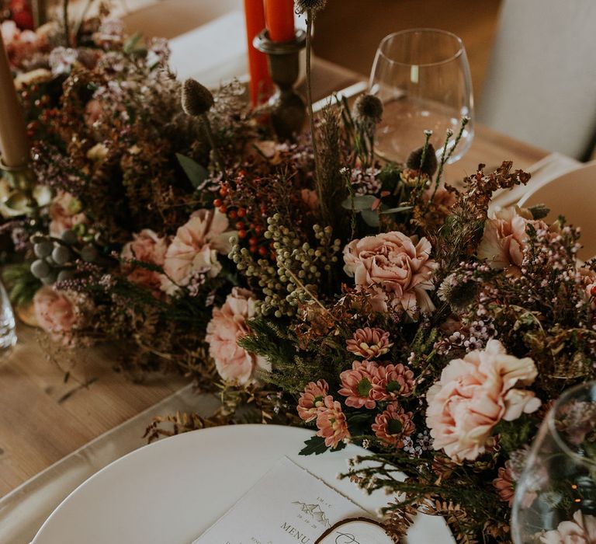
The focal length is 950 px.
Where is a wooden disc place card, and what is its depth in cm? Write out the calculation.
Position in the image: (355, 532)
Endpoints: (315, 542), (386, 532)
Apparent span = √((386 - 315)² + (542 - 532)²) = 72 px
True span ≈ 4.5 cm
Distance = focal length · true span / apparent span = 950 · 4.5 / 72 = 59.4 cm
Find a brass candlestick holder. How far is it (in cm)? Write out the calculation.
Position in the image: (285, 82)
Endpoints: (266, 30), (290, 138)
Apparent span = √((290 - 266)² + (138 - 30)²) = 111 px
True span ≈ 9.9 cm
Distance = focal length · true span / apparent span = 950 · 9.9 / 111 = 84.7 cm
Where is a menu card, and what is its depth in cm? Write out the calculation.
Position in the image: (282, 510)
Endpoints: (194, 542), (343, 496)
Apparent span = √((343 - 194)² + (542 - 496)²) = 156 px
True span ≈ 10.1 cm
Distance = focal length · true span / apparent span = 950 · 10.1 / 156 = 61.5 cm
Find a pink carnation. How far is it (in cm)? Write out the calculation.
Position in the image: (477, 399)
Endpoints: (434, 447), (524, 358)
Apparent span = √((524 - 434)² + (447 - 358)²) = 127 px
True span ≈ 7.1 cm
Distance = focal length · true span / apparent span = 950 · 7.1 / 127 = 53.1 cm
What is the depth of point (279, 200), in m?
0.68
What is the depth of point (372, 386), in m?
0.59
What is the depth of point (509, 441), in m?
0.54
